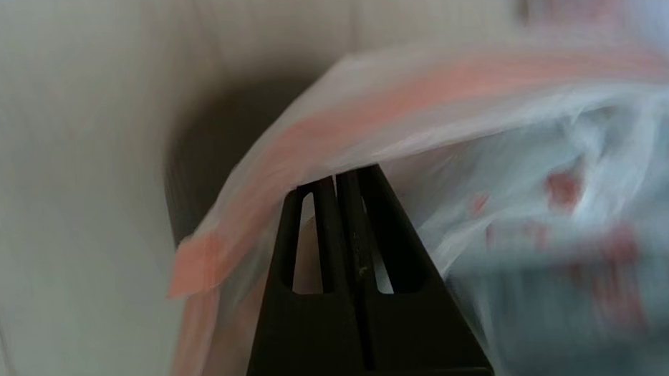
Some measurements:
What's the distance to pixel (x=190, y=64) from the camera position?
About 34.1 cm
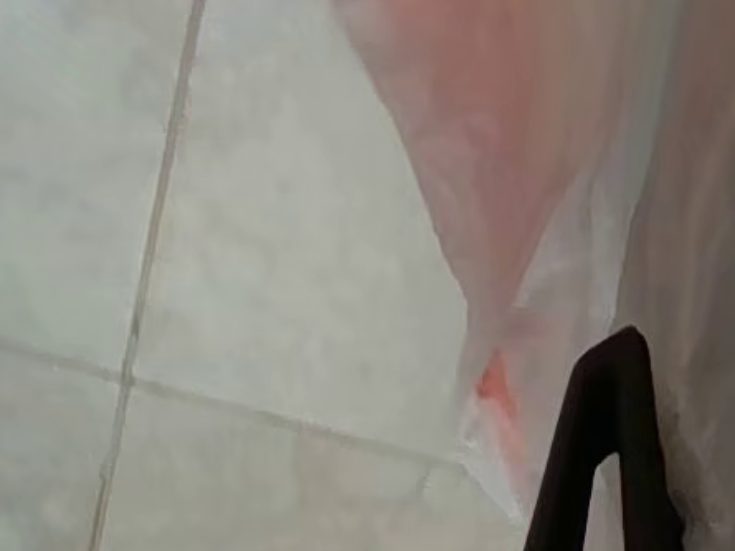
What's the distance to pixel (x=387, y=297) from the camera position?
About 39.7 cm
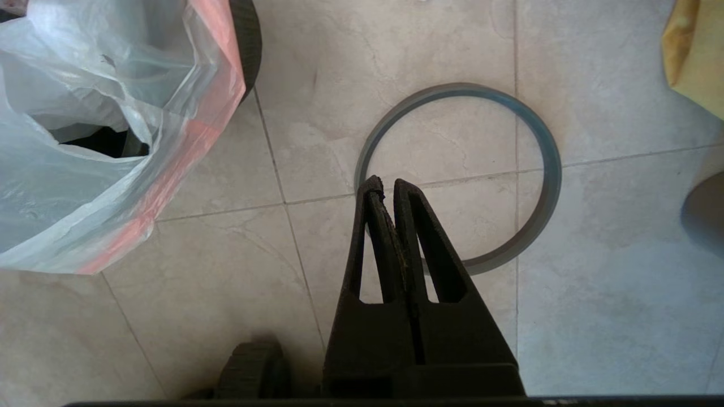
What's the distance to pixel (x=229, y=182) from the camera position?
About 47.2 cm
